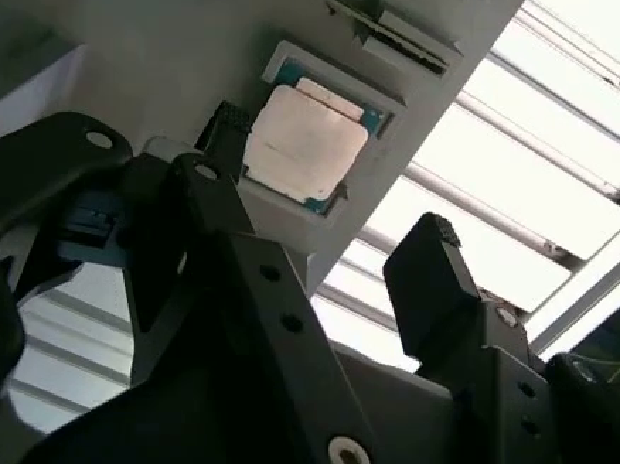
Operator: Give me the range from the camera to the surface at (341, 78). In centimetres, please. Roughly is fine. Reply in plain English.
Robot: Looking through the camera, the surface at (341, 78) is about 22cm away.
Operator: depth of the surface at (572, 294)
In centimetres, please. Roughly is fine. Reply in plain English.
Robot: From where the picture was taken, the surface at (572, 294) is about 29cm away.
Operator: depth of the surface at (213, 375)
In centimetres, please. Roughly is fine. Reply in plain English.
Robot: The depth of the surface at (213, 375) is 8cm.
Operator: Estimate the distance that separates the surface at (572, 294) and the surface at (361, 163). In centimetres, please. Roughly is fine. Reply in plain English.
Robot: The direct distance between the surface at (572, 294) and the surface at (361, 163) works out to 14cm.
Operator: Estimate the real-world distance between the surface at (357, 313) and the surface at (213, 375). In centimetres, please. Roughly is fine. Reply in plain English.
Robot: Measured point to point, the surface at (357, 313) and the surface at (213, 375) are 23cm apart.
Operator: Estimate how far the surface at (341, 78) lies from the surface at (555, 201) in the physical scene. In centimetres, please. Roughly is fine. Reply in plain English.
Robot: In the real scene, the surface at (555, 201) and the surface at (341, 78) are separated by 12cm, point to point.
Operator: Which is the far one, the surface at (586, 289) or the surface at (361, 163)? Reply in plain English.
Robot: For the surface at (586, 289) versus the surface at (361, 163), the deeper object is the surface at (586, 289).
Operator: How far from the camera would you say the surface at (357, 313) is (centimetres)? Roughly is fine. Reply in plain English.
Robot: The z-distance from the camera to the surface at (357, 313) is 30cm.
